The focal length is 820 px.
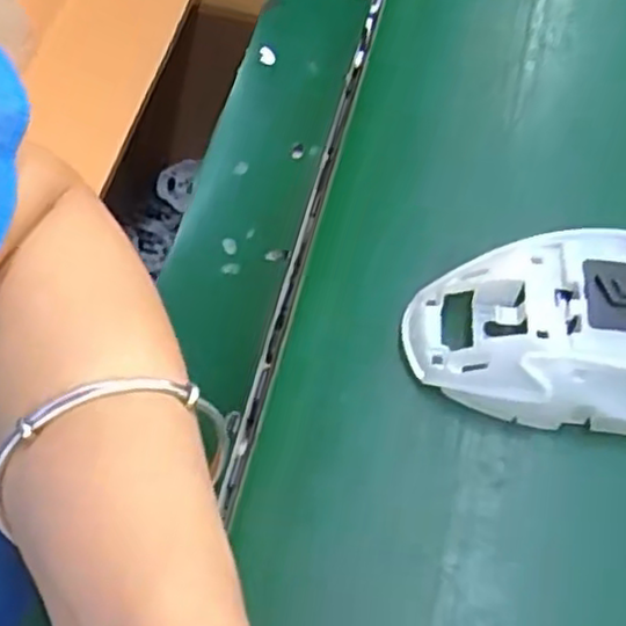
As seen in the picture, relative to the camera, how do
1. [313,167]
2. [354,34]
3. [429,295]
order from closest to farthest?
1. [429,295]
2. [313,167]
3. [354,34]

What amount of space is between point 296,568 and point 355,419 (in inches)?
2.23

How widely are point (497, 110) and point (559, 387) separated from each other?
0.157m

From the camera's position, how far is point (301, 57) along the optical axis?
37.3cm

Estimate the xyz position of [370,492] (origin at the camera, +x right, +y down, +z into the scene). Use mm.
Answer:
(20, 61, 288)

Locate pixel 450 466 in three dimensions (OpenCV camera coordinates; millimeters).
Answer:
(47, 52, 286)

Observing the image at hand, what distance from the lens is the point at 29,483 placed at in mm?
218

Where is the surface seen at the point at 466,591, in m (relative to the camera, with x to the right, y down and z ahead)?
(0.049, 0.088, 0.267)

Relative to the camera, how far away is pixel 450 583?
269 millimetres

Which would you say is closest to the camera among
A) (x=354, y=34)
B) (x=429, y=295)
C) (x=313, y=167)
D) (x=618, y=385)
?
(x=618, y=385)

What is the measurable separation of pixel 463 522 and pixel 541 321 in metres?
0.071

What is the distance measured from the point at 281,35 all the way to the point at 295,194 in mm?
92

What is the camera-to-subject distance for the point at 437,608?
26.6 cm

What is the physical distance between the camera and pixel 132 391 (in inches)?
8.93

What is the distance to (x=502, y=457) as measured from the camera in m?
0.287

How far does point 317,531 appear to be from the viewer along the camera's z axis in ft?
0.936

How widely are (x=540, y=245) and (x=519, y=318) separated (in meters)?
0.027

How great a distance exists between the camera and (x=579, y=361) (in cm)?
27.0

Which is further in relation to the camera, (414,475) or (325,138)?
(325,138)

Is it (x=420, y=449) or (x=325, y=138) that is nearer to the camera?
(x=420, y=449)

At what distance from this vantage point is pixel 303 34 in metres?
0.379

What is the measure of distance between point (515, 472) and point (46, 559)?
0.155 meters

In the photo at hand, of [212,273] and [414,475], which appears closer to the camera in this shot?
[414,475]
